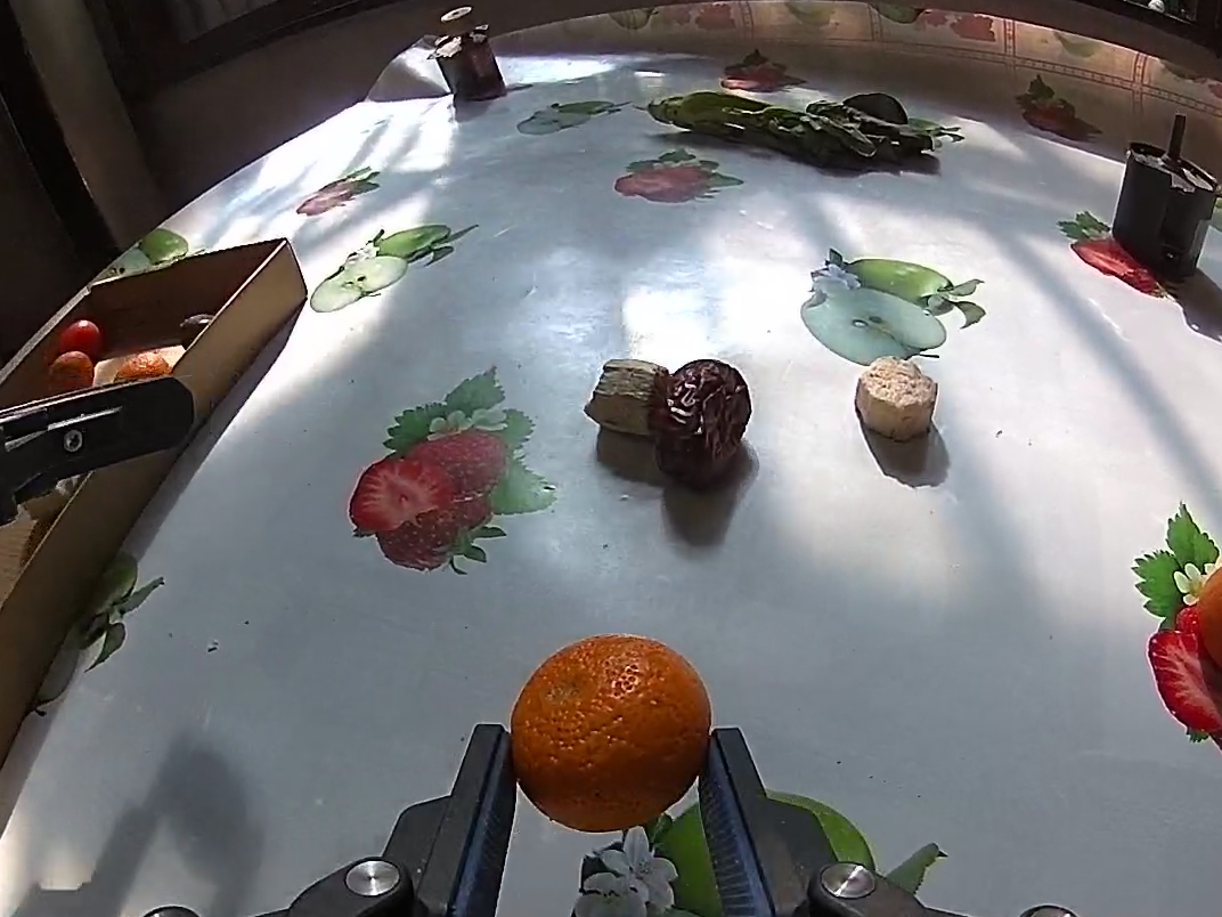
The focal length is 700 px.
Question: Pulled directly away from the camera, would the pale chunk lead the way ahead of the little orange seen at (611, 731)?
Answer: yes

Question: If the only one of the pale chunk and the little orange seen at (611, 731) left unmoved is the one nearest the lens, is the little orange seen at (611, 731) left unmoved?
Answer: yes

